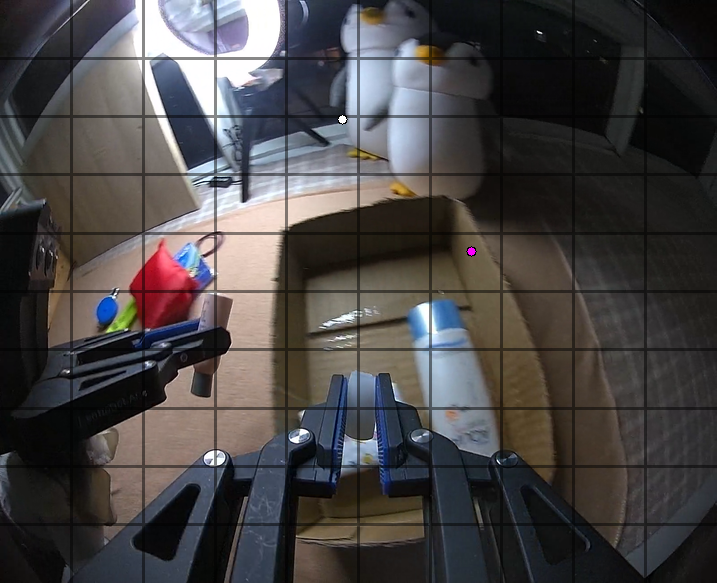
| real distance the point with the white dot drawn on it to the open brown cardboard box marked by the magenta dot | 16.5 in |
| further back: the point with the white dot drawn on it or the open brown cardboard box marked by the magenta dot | the point with the white dot drawn on it |
